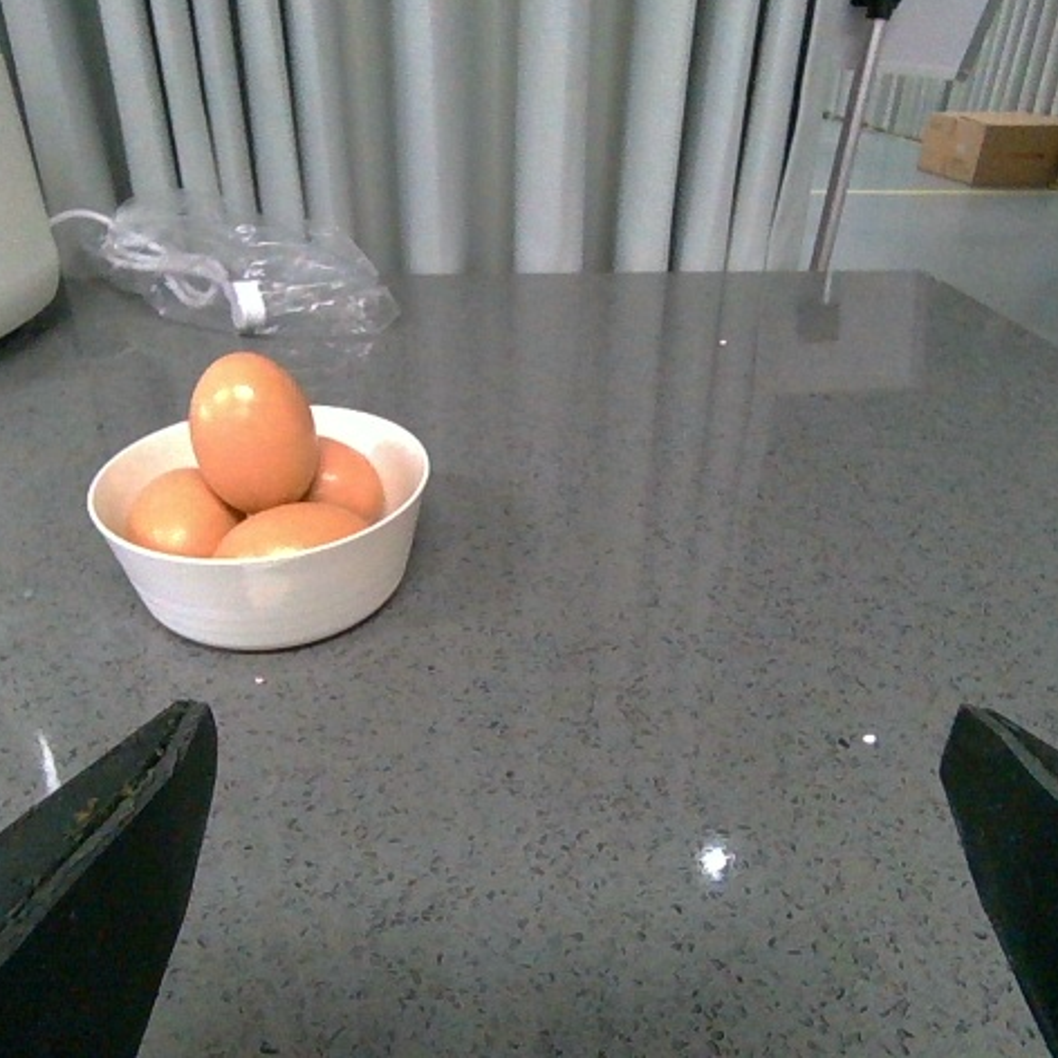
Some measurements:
<question>Any idea how wide the egg at pixel (249,418) is?</question>
<answer>Looks like 4.1 cm.</answer>
<question>Looking at this photo, what's the depth of the egg at pixel (249,418)?</question>
<answer>Around 30.1 cm.</answer>
